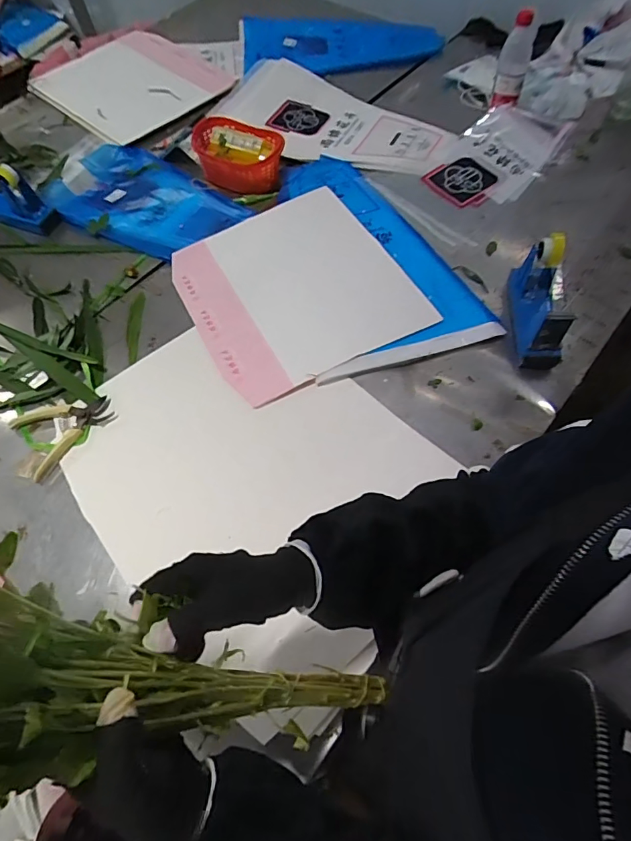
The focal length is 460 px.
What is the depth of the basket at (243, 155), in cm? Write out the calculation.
Edge pixels: (191, 145), (285, 145)
Actual size across the line of sight ~ 21.3 cm
Size in pixels = 285 - 191 = 94 px
Depth = focal length * actual size / size in pixels = 460 * 21.3 / 94 = 104.2 cm
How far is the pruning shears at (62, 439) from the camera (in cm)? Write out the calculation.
Edge pixels: (29, 477), (109, 399)
Actual size across the line of sight ~ 18.4 cm
Size in pixels = sqrt((109 - 29)**2 + (477 - 399)**2) = 112 px
Depth = focal length * actual size / size in pixels = 460 * 18.4 / 112 = 75.6 cm
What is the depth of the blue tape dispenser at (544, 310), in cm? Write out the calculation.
Edge pixels: (534, 244), (548, 370)
Actual size across the line of sight ~ 21.0 cm
Size in pixels = sqrt((548 - 534)**2 + (370 - 244)**2) = 127 px
Depth = focal length * actual size / size in pixels = 460 * 21.0 / 127 = 76.1 cm
